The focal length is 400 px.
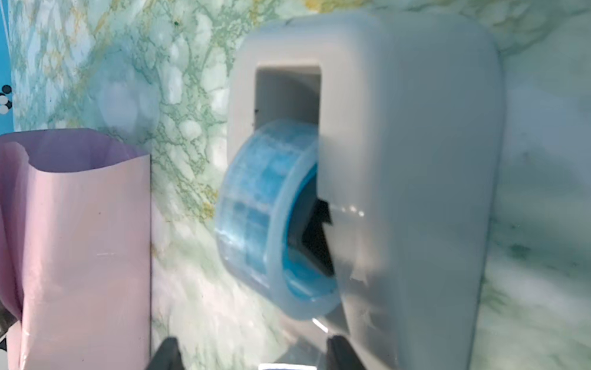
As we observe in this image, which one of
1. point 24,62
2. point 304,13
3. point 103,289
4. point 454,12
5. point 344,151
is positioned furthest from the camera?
point 24,62

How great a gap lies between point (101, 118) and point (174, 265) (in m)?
0.155

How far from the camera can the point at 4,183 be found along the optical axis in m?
0.235

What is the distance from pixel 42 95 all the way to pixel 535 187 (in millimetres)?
565

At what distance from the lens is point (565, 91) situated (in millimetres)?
97

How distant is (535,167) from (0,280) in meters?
0.257

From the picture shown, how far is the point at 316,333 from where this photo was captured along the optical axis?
12.3 centimetres

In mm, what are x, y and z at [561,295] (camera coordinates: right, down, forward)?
(62, 24, 106)

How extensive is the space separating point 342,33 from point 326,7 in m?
0.068

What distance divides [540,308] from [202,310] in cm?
17.3

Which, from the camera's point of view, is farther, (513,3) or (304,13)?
(304,13)

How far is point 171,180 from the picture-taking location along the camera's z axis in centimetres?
24.3

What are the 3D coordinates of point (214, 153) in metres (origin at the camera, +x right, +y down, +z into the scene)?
(-0.043, -0.017, 0.204)

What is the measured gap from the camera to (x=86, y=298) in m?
0.243

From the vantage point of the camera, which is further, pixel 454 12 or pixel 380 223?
pixel 454 12

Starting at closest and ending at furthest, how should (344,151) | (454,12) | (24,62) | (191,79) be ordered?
(344,151) → (454,12) → (191,79) → (24,62)

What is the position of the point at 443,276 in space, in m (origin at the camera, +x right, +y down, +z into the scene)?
(0.035, 0.019, 0.102)

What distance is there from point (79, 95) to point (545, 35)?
38.6 cm

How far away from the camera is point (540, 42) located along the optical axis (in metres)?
0.098

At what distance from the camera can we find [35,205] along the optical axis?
21.1cm

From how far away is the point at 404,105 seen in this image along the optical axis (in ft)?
0.268

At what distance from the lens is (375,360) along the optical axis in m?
0.107

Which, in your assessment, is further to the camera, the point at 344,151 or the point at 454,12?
the point at 454,12
